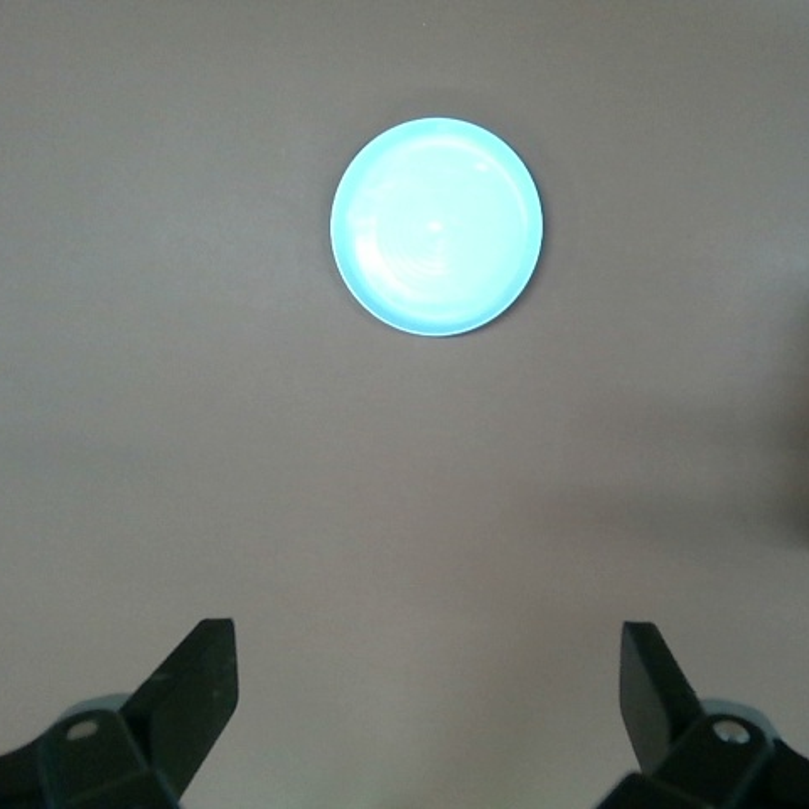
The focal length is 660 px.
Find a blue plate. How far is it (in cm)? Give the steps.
Position in the image: (435, 206)
Edges: (436, 118), (436, 334)
Apparent size = 334 − 118 = 216 px
Physical size ≈ 18.4 cm
Distance = focal length × physical size / apparent size = 660 × 18.4 / 216 = 56.2 cm
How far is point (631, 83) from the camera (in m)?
0.557
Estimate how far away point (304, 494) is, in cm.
62.6
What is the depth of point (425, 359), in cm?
60.1
